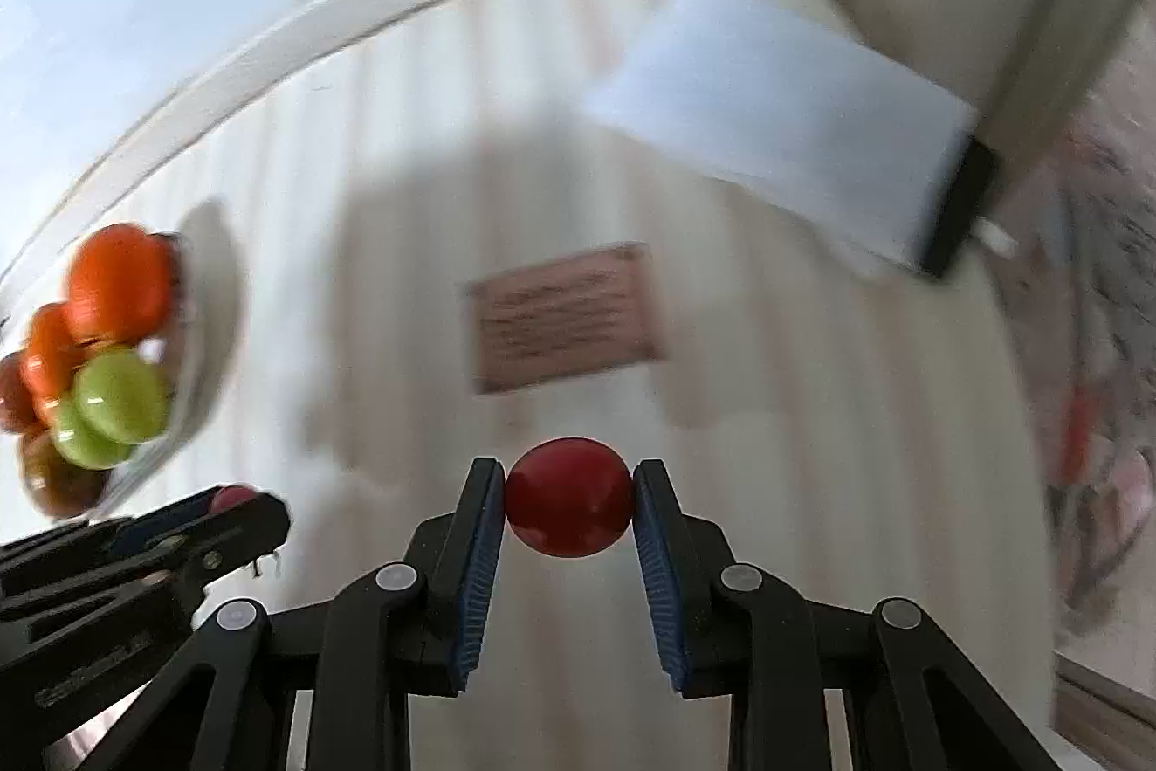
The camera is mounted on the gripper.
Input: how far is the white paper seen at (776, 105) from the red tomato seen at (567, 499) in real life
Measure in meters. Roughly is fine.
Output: around 0.17 m
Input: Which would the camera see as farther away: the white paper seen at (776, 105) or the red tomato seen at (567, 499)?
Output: the white paper
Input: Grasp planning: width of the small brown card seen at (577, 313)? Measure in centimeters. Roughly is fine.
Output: around 5 cm
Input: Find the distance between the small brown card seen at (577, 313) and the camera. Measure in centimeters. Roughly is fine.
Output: around 21 cm
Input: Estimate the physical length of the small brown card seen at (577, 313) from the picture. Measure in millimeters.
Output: around 70 mm
